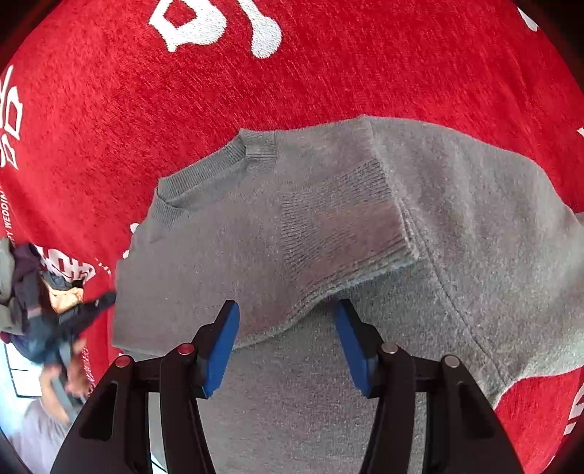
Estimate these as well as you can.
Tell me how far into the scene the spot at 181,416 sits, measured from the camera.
Approx. 4.4 cm

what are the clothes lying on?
a red cloth with white markings

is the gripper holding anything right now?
no, its fingers are open over the grey knit clothing and don't seem to be gripping anything.

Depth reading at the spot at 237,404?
Approx. 12.8 cm

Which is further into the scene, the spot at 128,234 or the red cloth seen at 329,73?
The spot at 128,234

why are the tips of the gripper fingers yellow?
they're blue, not yellow

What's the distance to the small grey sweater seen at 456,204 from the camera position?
Approx. 9.2 cm

